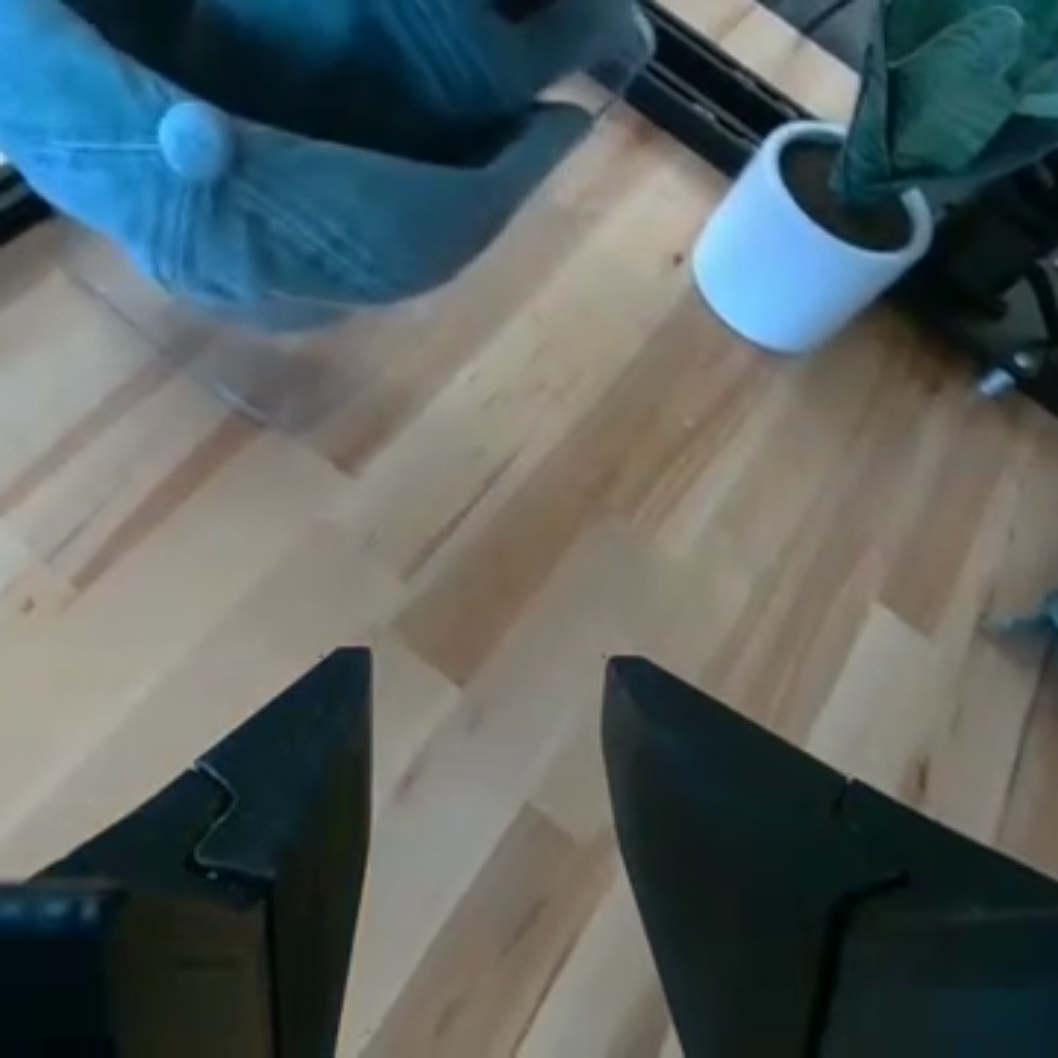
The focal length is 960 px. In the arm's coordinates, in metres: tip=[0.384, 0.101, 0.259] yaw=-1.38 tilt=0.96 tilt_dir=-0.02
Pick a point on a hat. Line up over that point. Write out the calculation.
Hat: at (271, 148)
Going straight down, the gripper lands at: (239, 1002)
Error right in the image: about -0.034 m (as if seen from straight overhead; perspective puts the point's pixel right of the landing spot)
Error up in the image: about 0.159 m
Image right, in the arm's axes = (cos(yaw), sin(yaw)) = (cos(-1.38), sin(-1.38)) = (0.190, -0.982)
Image up, in the arm's axes = (-sin(yaw), cos(yaw)) = (0.982, 0.190)
Move = error right * image right + error up * image up = -0.034 * (0.190, -0.982) + 0.159 * (0.982, 0.190) = (0.150, 0.064) m
New position = tip + move = (0.384, 0.101) + (0.150, 0.064) = (0.534, 0.165) m
Distance to move = sqrt(0.150^2 + 0.064^2) = 0.163 m
Lined up before moving (within 0.02 m)? 0.163 >= 0.02, so no
